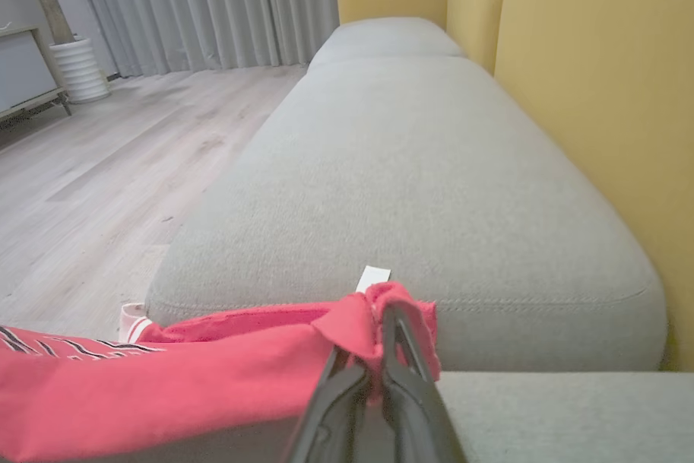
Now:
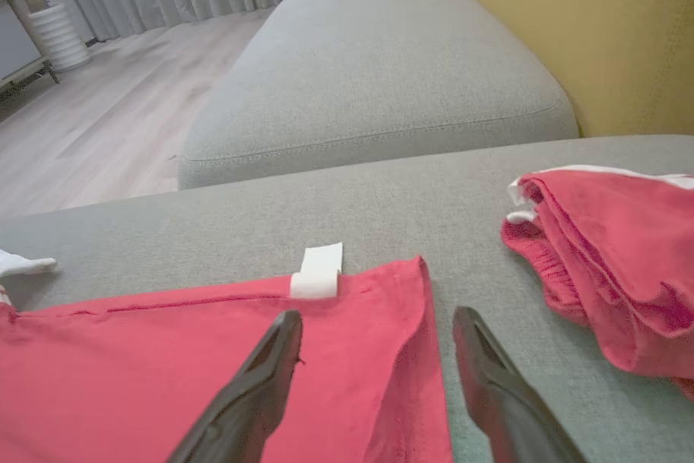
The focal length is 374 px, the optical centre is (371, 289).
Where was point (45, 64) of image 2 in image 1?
[61, 95]
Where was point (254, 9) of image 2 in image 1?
[279, 65]
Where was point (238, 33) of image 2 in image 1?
[259, 87]
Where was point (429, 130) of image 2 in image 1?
[483, 309]
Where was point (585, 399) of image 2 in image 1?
out of view
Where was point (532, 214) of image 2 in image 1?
out of view
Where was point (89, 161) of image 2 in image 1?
[79, 210]
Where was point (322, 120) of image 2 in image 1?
[340, 275]
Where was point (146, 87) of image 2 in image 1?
[157, 133]
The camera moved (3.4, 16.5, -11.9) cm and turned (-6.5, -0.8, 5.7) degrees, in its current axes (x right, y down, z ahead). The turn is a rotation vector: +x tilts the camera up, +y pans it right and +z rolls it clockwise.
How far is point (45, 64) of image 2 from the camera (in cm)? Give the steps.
In image 1: (61, 95)
Lens distortion: too large to triangulate
Depth ≈ 224.4 cm
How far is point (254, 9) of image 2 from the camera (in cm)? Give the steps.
In image 1: (279, 65)
Lens distortion: small
With the camera's turn undone = (279, 65) rotated by (6.5, 0.8, -5.7) degrees = (252, 15)
Disparity in y = 15 − 9 = 6 px, too small to triangulate
Depth ≈ 294.6 cm
